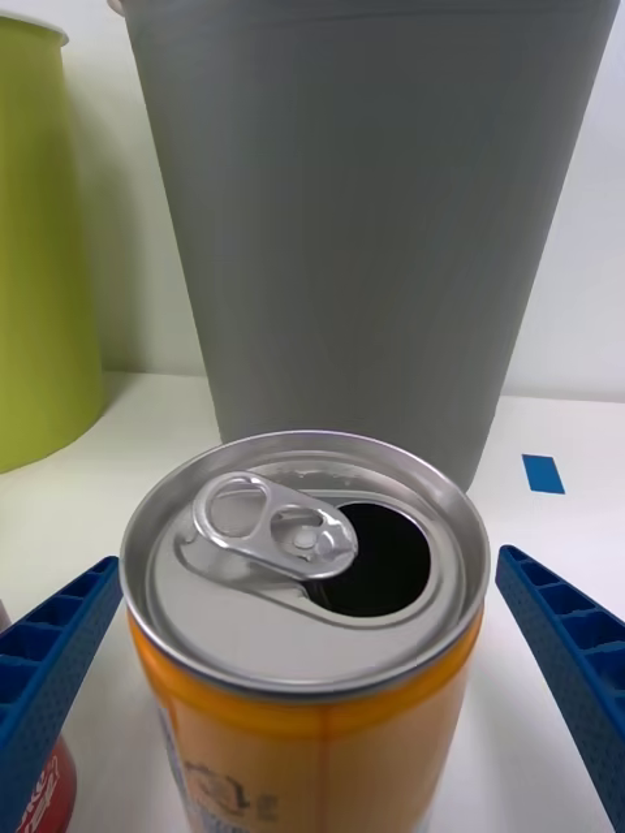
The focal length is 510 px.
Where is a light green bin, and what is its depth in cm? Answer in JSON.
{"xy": [51, 378], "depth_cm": 31.6}
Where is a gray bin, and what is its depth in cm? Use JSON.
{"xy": [374, 218], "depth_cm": 17.8}
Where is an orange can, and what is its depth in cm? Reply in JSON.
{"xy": [293, 631], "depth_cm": 6.2}
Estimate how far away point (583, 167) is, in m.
0.323
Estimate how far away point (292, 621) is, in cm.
6.3
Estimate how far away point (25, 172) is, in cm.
26.2
